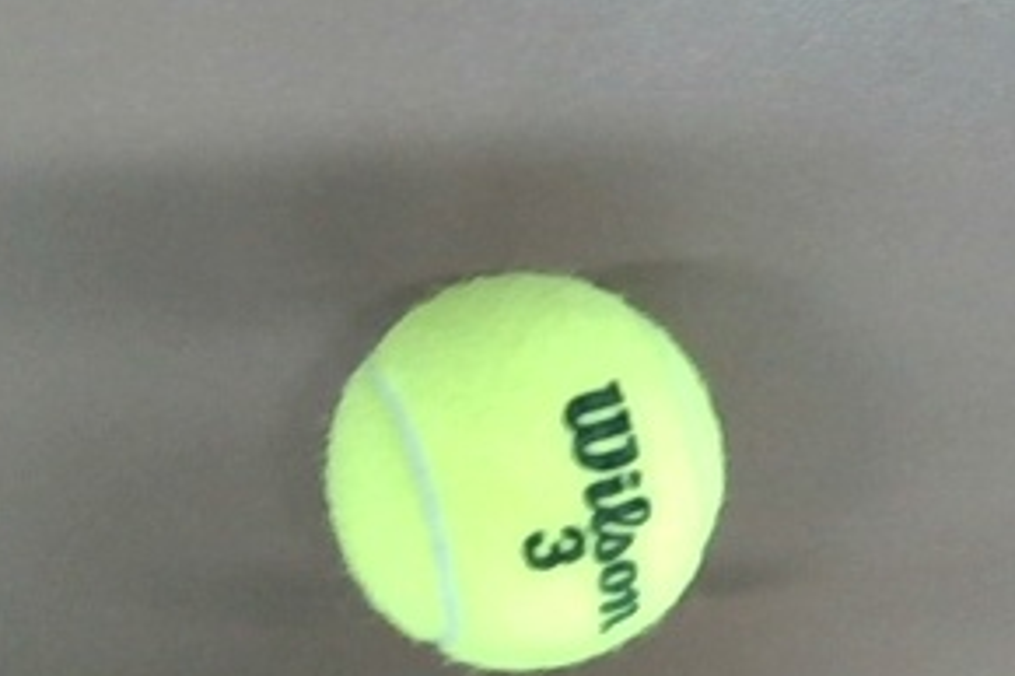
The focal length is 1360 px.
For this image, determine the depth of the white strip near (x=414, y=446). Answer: It's 21.4 centimeters away.
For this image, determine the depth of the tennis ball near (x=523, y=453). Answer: It's 21.1 centimeters away.
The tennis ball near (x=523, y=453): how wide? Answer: Approximately 6.6 centimeters.
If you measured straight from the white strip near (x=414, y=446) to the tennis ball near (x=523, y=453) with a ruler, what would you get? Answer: roughly 1.8 centimeters
